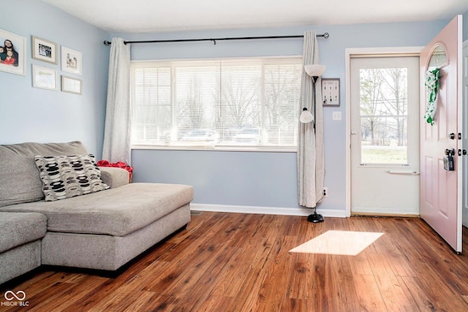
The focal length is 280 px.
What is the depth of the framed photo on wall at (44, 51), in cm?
297.1
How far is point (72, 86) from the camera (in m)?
3.334
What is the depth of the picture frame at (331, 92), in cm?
355.3
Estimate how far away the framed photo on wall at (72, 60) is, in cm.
332.0
